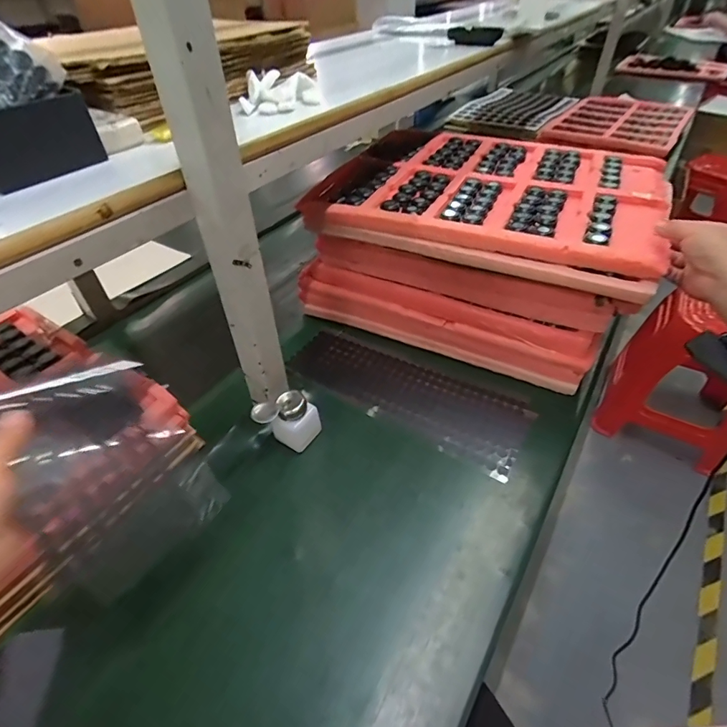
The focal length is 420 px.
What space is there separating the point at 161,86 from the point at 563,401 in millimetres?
620

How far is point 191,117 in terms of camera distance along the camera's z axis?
13.40 inches

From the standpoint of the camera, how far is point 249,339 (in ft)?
1.646

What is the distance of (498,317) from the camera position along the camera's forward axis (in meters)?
0.615

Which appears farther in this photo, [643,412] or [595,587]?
[643,412]

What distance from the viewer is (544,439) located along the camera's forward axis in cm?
60.0

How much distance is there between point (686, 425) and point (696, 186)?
3.851ft

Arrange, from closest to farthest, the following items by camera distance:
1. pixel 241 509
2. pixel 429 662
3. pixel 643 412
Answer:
pixel 429 662 < pixel 241 509 < pixel 643 412

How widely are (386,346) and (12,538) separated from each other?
53.8cm

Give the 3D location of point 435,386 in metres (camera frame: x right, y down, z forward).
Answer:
(0.116, 0.037, 0.667)

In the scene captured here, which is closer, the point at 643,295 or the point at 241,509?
the point at 643,295

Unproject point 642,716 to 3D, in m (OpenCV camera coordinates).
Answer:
(0.516, 0.653, 0.769)

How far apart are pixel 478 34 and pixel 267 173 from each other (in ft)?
2.362

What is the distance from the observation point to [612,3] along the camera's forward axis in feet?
5.619

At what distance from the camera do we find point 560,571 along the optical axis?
42.64 inches

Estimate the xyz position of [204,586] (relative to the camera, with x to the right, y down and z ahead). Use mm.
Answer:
(-189, 265, 495)

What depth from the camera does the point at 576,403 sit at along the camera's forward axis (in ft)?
2.067

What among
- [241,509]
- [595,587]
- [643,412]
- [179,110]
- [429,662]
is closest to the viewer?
[179,110]

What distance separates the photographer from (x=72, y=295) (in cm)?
77.7

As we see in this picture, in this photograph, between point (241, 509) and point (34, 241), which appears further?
point (241, 509)

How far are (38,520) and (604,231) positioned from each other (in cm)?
65.1

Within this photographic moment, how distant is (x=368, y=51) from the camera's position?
1161 mm

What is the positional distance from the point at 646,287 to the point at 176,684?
0.670 metres
